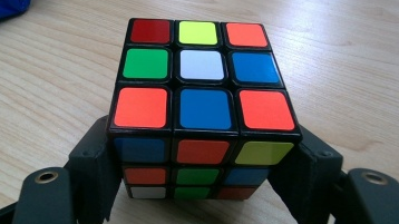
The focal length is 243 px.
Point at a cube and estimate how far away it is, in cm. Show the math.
Position in the image: (199, 76)
Edges: (110, 108), (292, 110)
Span in the image = √((292 - 110)² + (110 - 108)²) = 182 px
Physical span ≈ 5.2 cm
Distance = focal length × physical span / span in the image = 243 × 5.2 / 182 = 6.9 cm
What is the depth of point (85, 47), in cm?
17.2
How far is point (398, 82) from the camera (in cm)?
16.9
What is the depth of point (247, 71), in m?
0.076
